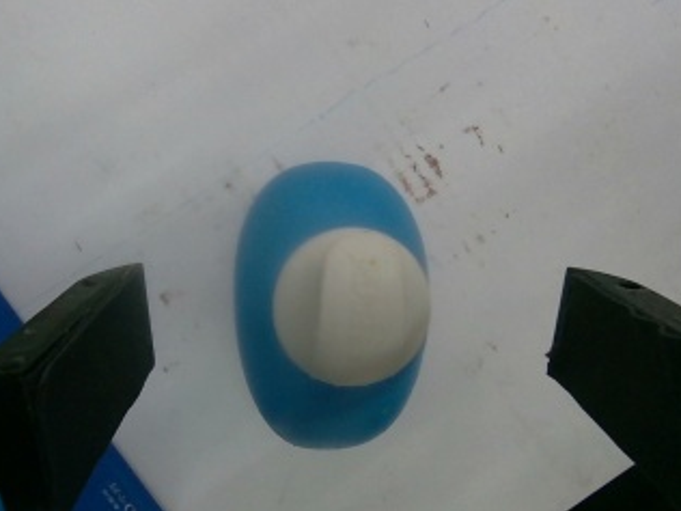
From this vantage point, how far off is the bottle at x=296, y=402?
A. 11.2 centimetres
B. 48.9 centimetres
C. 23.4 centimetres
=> A
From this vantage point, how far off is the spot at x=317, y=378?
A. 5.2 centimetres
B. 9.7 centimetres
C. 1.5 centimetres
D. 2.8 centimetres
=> B
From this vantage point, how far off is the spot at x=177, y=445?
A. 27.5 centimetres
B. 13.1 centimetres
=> A
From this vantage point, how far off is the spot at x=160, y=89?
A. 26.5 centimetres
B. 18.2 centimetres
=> A
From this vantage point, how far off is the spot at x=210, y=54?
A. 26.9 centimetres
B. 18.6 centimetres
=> A
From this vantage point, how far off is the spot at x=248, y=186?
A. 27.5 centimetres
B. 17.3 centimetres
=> A
